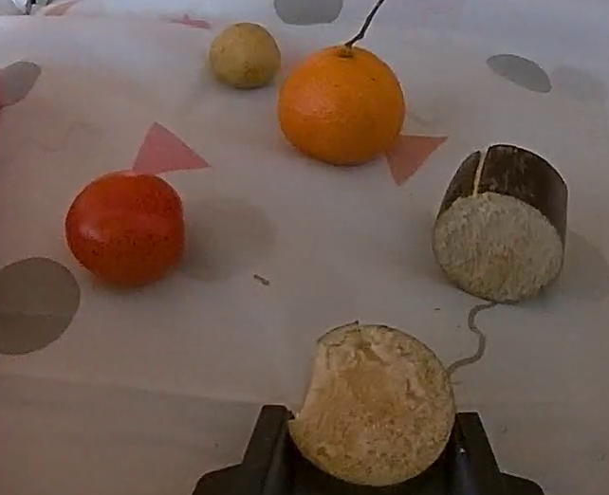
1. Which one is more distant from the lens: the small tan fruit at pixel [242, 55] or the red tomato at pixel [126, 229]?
The small tan fruit
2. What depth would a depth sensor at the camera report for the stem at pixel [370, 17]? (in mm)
About 247mm
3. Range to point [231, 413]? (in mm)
About 122mm
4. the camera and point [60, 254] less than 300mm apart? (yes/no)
Yes
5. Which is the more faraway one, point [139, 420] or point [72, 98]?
Point [72, 98]
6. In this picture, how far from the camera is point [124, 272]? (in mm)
About 139mm
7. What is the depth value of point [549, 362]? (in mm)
About 136mm
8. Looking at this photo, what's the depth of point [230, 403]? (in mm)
About 124mm
